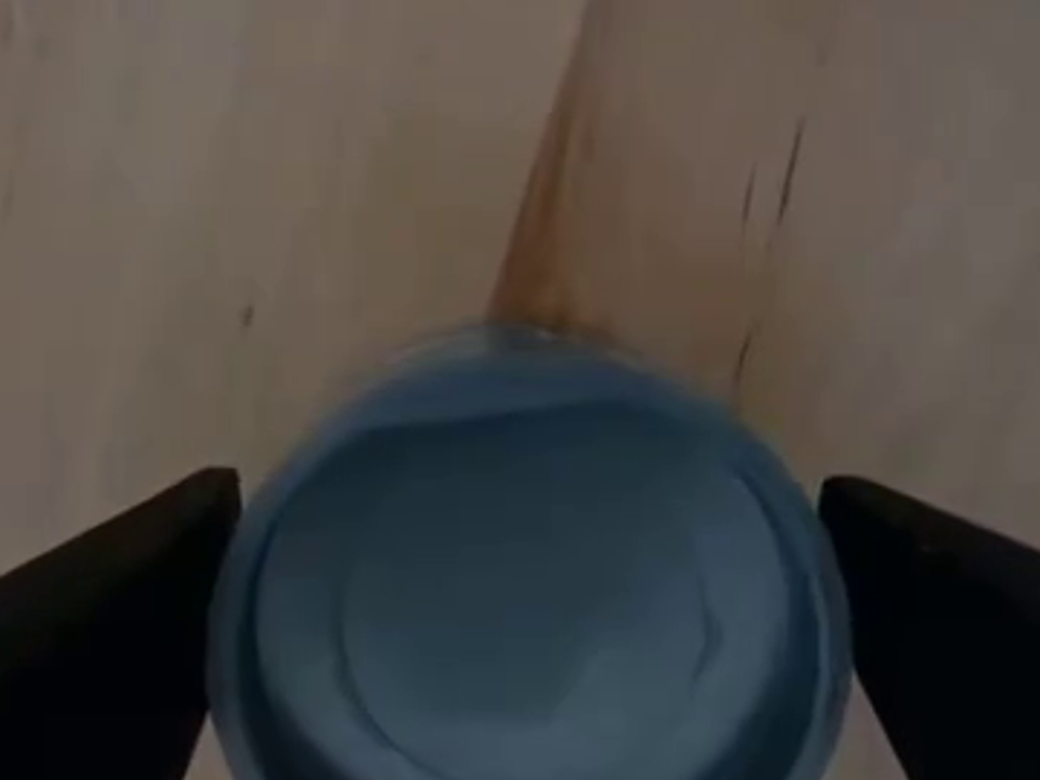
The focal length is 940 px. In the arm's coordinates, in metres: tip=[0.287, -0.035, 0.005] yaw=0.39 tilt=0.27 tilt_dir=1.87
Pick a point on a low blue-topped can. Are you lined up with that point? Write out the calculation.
Low blue-topped can: at (533, 599)
Going straight down, the gripper lands at: (553, 527)
Error right in the image ≈ -0.004 m
Error up in the image ≈ -0.003 m
Image right, in the arm's axes = (cos(yaw), sin(yaw)) = (cos(0.39), sin(0.39)) = (0.925, 0.380)
Image up, in the arm's axes = (-sin(yaw), cos(yaw)) = (-0.380, 0.925)
Move = error right × image right + error up × image up = -0.004 × (0.925, 0.380) + (-0.003) × (-0.380, 0.925) = (-0.003, -0.004) m
New position = tip + move = (0.287, -0.035) + (-0.003, -0.004) = (0.284, -0.039) m
Distance to move = √((-0.003)² + (-0.004)²) = 0.005 m
Lined up (within 0.02 m)? 0.005 < 0.02, so yes
